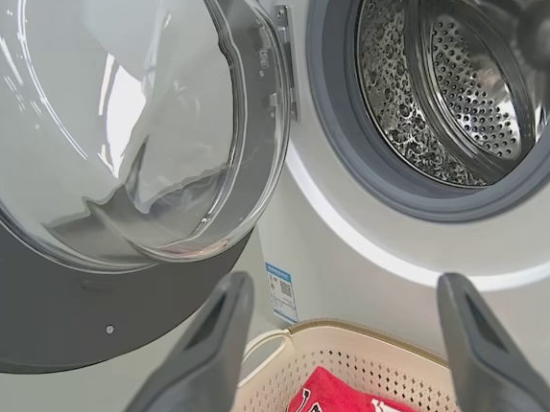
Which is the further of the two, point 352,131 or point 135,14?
point 352,131

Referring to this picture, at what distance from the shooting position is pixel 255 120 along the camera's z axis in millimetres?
457

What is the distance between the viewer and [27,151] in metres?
0.323

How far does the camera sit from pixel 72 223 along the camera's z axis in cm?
34.1

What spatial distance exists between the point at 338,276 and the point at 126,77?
36.6 centimetres

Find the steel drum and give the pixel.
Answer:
[470,62]

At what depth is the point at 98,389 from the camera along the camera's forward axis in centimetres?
73.7

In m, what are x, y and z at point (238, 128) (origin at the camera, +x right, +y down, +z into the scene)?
(-0.032, -0.067, 0.442)

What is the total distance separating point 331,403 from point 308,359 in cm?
10.4

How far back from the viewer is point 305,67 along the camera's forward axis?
57.3 centimetres

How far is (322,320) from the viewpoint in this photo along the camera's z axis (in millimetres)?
577

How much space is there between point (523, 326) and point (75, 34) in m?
0.448

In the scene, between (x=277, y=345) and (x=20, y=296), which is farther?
(x=277, y=345)

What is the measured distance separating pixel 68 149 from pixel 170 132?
0.078m

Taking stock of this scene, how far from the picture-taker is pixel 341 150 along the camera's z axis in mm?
572

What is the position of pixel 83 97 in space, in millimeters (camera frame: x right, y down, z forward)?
(-125, -70, 339)

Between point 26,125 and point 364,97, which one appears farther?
point 364,97

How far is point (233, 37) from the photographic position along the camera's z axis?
43.6 centimetres
